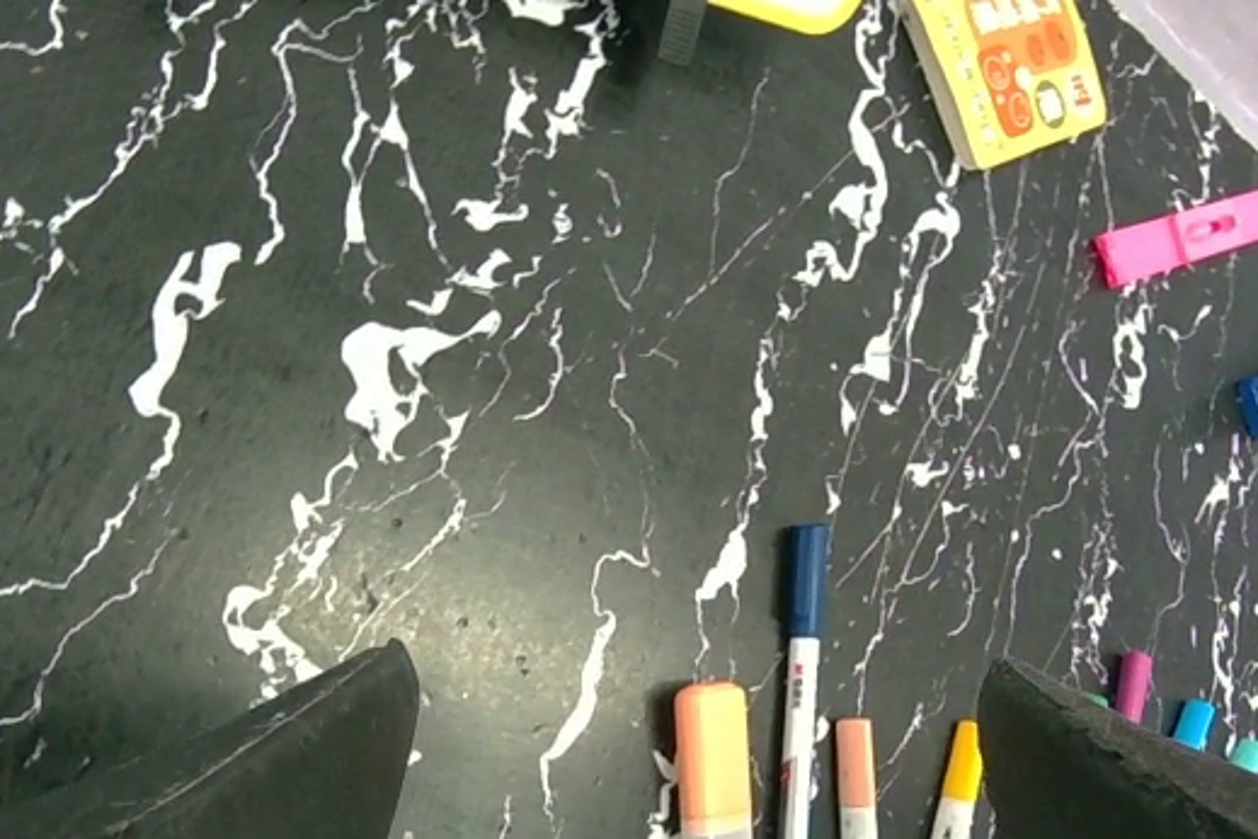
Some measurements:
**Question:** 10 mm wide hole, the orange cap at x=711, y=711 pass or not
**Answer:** nope

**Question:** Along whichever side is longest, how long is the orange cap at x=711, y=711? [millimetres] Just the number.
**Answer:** 42

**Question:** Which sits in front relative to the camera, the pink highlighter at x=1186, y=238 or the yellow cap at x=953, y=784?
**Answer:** yellow cap

